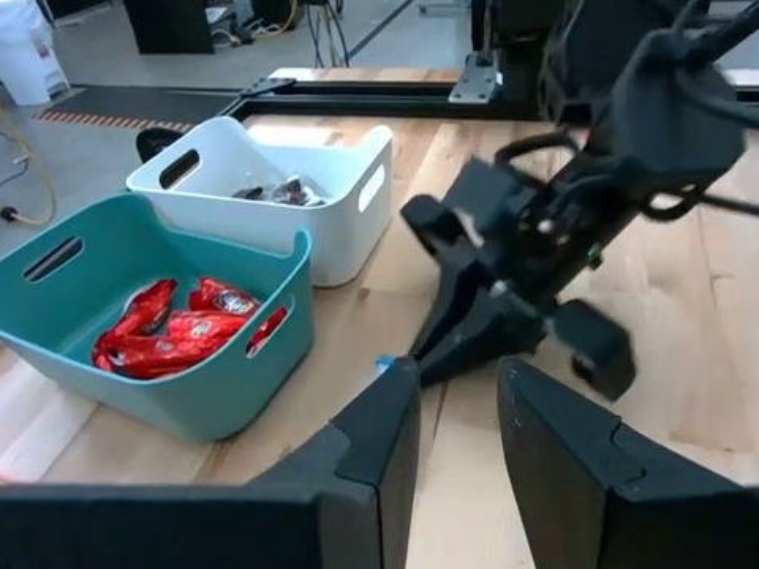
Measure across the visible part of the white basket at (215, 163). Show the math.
Actual size ≈ 19.6 cm
Edges: (143, 193), (390, 208)
Size in pixels = √((390 − 143)² + (208 − 193)²) = 247 px
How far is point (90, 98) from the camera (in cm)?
333.6
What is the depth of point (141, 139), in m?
0.606
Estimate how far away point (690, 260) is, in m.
0.404
